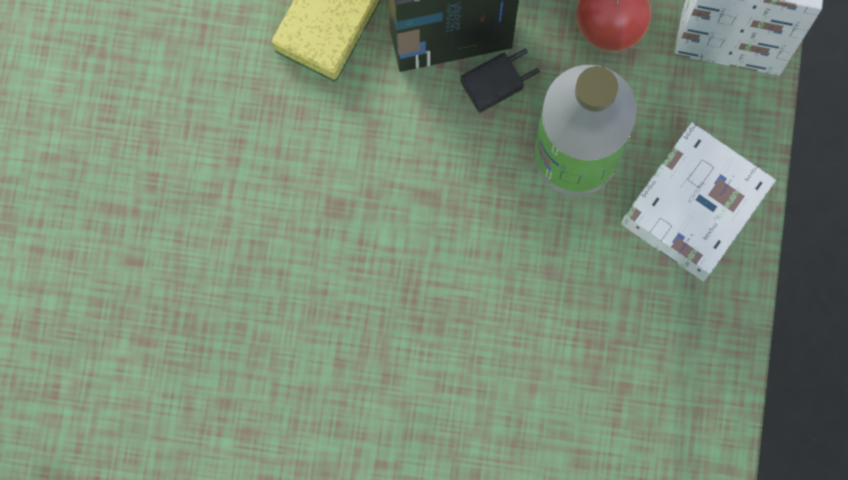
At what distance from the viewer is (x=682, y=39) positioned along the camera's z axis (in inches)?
57.72

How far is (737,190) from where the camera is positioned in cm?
144.9

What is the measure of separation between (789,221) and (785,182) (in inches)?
38.35

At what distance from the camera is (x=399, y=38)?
1.42 m

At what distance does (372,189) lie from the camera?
1485mm

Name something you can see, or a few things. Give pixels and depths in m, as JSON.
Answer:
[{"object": "bottle", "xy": [583, 129], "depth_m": 1.334}]

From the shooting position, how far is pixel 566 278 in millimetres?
1470

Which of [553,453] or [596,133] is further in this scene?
[553,453]

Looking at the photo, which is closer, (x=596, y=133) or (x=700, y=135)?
(x=596, y=133)

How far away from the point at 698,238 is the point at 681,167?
5.9 cm

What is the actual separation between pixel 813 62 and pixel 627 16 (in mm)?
1091

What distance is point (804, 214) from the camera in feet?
8.01

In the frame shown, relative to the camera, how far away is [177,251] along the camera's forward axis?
1.48 metres

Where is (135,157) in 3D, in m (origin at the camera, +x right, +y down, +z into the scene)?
(-0.234, -0.067, 1.492)

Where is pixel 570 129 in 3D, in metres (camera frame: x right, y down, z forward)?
(0.107, -0.081, 1.340)

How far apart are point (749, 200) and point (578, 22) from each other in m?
0.20

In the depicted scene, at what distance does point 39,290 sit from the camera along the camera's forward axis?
1.47 metres
